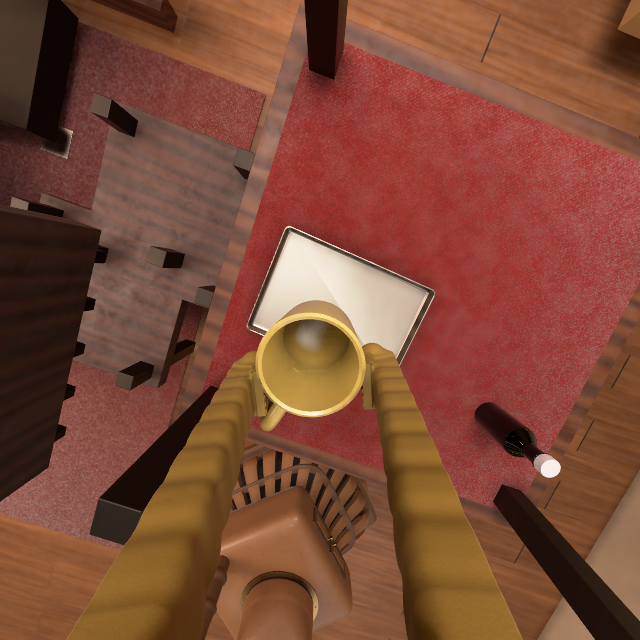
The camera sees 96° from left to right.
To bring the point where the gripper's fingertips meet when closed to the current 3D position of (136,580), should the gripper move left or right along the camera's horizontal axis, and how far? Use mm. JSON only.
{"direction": "left", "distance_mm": 36}

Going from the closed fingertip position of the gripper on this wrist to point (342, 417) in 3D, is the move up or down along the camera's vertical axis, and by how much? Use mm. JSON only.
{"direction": "down", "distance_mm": 174}

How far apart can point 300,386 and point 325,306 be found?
6.4cm

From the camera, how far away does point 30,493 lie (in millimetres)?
1524

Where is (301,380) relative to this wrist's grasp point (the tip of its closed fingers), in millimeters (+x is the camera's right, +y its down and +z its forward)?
(-10, 6, 1)

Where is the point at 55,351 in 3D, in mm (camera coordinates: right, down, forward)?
(-428, 51, 466)

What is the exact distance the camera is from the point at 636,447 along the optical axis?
1465mm

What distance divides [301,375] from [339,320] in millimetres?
81

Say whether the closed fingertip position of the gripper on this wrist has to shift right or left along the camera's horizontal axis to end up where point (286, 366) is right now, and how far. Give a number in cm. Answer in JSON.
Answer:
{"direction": "left", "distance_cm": 2.3}

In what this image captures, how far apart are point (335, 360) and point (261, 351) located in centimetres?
9.0

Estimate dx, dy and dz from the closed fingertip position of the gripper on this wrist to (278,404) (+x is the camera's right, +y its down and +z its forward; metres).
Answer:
(-0.023, 0.012, -0.042)

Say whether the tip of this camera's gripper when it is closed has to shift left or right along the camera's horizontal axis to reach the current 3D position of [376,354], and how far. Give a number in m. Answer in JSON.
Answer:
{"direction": "right", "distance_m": 0.046}

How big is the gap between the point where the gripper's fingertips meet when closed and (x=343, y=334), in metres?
0.043

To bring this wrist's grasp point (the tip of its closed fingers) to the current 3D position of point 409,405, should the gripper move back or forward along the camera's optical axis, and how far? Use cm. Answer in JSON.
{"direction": "back", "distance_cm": 9.3}

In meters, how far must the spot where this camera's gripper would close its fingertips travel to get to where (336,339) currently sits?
0.037

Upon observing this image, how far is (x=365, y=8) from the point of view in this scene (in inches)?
45.91

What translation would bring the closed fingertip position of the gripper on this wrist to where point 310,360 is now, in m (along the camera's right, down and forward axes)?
(-0.004, -0.007, 0.025)

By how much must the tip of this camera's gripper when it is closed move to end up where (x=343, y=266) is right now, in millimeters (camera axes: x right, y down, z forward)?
(52, -151, 354)

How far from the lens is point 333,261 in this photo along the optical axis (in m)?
0.582

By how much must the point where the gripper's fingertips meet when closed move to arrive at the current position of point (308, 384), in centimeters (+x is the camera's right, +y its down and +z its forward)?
(-0.5, 0.8, -0.3)
